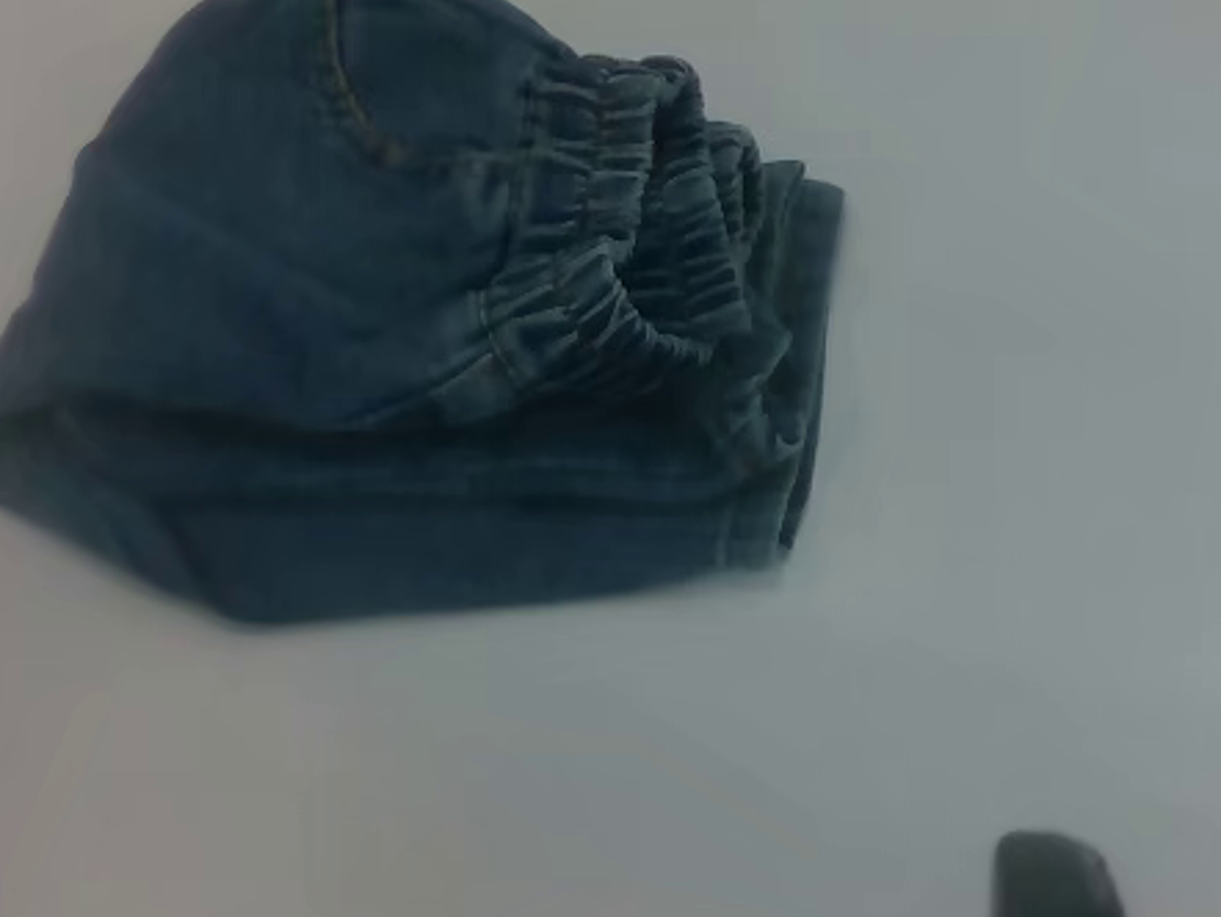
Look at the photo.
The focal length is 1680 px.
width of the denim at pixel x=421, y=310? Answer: Best guess: 26.5cm.
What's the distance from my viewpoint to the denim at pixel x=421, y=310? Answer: Approximately 52.4cm.
